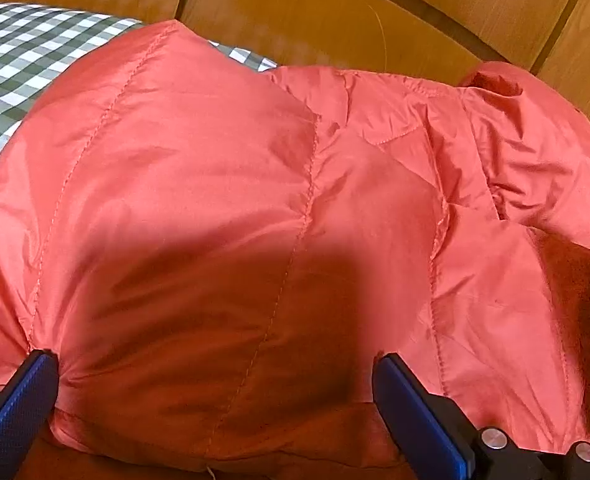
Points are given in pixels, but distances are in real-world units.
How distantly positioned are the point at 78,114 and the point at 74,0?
38.4 cm

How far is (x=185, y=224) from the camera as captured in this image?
0.336ft

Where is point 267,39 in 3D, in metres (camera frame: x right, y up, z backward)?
(-0.021, 0.222, -0.385)

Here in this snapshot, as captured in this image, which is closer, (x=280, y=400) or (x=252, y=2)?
(x=280, y=400)

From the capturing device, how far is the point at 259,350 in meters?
0.106

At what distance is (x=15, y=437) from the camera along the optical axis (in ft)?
0.199

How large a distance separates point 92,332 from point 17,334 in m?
0.026

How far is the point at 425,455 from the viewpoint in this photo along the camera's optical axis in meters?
0.078

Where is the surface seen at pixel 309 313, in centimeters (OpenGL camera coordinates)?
(0.5, -2.2, -11.5)

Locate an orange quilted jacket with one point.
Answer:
(218,185)

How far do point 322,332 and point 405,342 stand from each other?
0.039m

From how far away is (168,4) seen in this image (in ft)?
1.156

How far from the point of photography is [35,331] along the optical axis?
88mm

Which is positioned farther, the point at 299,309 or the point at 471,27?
the point at 471,27

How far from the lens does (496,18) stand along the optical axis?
1.112ft

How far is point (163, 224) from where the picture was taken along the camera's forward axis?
0.327 ft

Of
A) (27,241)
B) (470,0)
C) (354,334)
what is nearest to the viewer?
(27,241)

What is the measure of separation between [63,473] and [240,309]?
74mm
